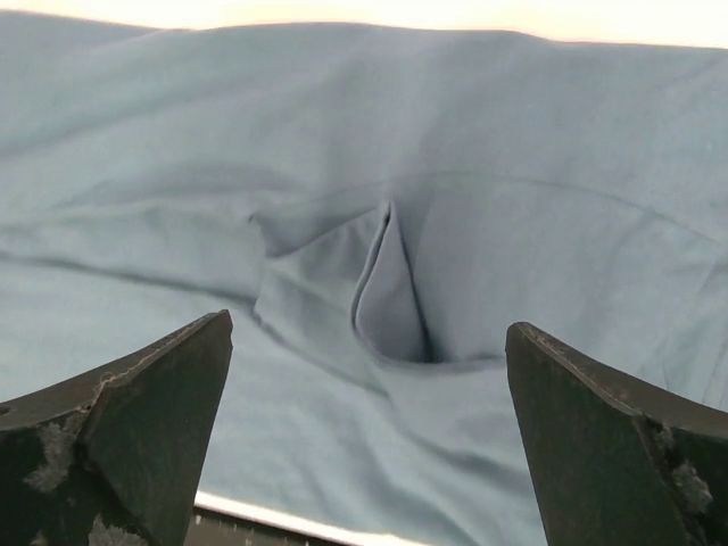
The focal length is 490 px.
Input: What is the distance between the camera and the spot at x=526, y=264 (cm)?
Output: about 25.0 cm
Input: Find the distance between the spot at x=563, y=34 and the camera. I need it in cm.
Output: about 23.1 cm
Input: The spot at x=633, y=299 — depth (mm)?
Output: about 245 mm
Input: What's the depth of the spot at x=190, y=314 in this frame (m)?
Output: about 0.281 m
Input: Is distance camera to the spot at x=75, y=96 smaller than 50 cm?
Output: yes
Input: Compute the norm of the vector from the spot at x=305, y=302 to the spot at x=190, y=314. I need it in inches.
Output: about 2.7 in
